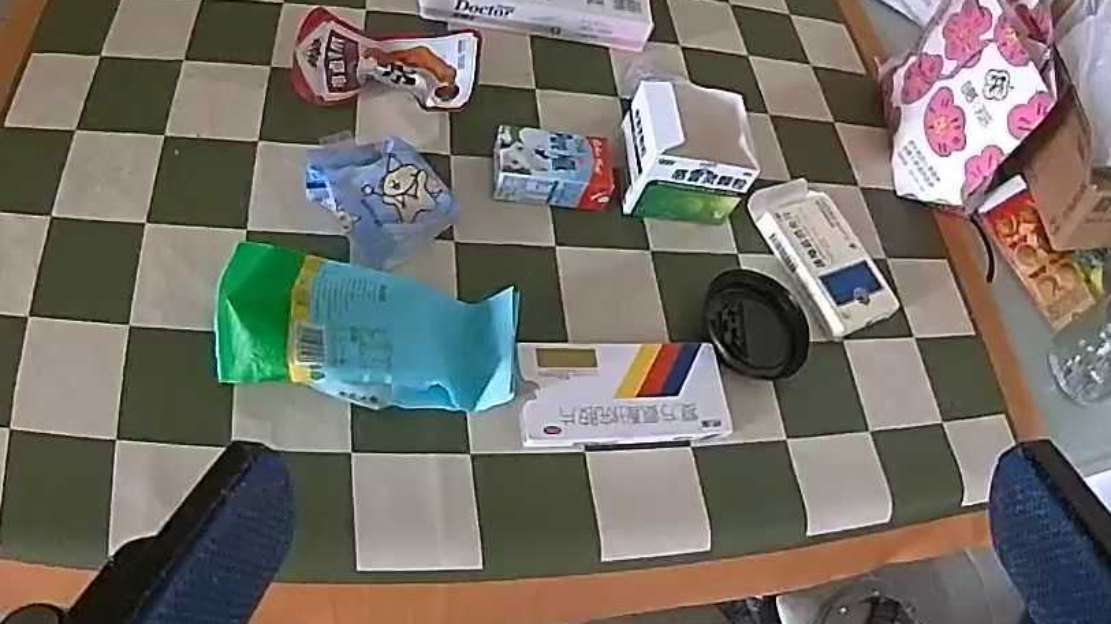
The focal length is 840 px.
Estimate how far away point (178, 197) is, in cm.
53.1
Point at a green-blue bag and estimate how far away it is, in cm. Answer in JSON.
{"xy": [349, 329], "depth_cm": 48.4}
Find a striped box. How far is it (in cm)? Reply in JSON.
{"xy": [625, 396], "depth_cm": 56.1}
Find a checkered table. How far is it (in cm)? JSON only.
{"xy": [3, 152], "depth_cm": 49.3}
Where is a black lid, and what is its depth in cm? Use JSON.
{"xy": [756, 321], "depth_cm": 63.4}
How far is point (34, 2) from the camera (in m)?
0.576
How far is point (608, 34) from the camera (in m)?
0.767
